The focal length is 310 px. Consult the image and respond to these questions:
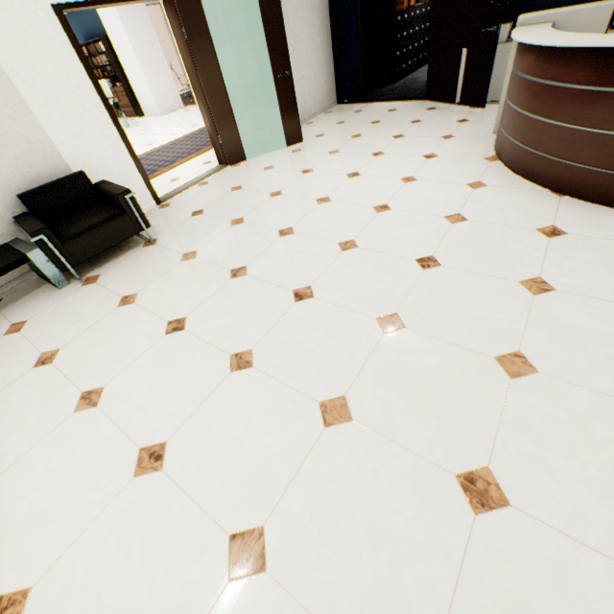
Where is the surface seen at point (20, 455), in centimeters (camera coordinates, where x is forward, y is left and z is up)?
(187, 174, -90)

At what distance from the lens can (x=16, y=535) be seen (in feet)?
5.05

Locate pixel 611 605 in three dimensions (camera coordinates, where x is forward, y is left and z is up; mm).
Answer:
(1053, -1045, -1025)

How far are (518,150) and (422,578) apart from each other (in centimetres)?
386

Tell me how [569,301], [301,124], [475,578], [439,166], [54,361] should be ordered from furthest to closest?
[301,124], [439,166], [54,361], [569,301], [475,578]

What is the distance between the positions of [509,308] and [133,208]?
3.64 meters

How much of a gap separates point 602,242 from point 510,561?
240 centimetres

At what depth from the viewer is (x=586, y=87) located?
2453 mm

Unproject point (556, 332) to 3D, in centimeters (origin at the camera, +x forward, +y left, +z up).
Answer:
(186, -151, -15)

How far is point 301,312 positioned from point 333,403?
0.81 meters

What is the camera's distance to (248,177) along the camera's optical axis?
468 centimetres

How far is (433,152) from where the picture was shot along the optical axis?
4.20m

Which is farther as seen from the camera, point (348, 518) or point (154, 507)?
point (154, 507)

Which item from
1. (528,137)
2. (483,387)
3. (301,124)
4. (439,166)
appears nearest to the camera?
(483,387)

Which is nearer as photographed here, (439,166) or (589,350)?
(589,350)

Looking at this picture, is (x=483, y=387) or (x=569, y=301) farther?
(x=569, y=301)

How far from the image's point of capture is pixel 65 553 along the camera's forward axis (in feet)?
4.75

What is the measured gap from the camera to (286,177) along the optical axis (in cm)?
442

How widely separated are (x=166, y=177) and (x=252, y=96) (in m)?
2.05

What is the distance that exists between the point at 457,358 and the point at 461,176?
2641 mm

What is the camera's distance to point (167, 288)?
2.90 m

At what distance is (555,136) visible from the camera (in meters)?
2.79

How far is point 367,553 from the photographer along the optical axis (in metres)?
1.26
